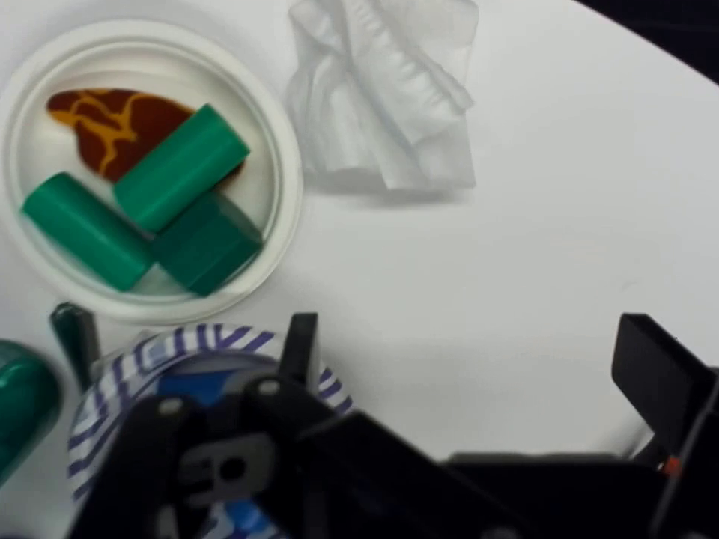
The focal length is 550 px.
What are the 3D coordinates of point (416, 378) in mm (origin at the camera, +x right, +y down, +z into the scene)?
(34, 64, 322)

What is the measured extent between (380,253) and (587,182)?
123 mm

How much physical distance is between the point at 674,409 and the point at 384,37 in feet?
0.73

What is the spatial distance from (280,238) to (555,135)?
0.523 ft

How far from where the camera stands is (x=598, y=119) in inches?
11.85

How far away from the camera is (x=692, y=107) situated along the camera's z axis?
0.30 m

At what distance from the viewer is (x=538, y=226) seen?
12.21 inches

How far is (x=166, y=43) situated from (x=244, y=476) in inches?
8.62

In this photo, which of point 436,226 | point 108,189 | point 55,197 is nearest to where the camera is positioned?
point 55,197

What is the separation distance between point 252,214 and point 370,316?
0.09 metres

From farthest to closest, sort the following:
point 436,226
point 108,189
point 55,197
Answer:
point 436,226
point 108,189
point 55,197

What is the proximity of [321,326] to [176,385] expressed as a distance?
0.08 metres

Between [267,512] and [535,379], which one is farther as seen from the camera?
[535,379]

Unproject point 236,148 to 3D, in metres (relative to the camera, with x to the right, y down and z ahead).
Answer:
(-0.056, -0.055, 0.251)

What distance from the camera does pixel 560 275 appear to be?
0.32 meters

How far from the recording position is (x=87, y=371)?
300mm

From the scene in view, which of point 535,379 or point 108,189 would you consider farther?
point 535,379

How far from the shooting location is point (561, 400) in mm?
334

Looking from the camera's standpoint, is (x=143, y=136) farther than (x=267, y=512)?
Yes

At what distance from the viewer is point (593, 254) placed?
317 millimetres

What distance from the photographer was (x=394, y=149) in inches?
11.56

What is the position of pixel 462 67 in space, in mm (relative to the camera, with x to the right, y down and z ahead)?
(54, -106, 288)

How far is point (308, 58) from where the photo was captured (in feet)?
0.92
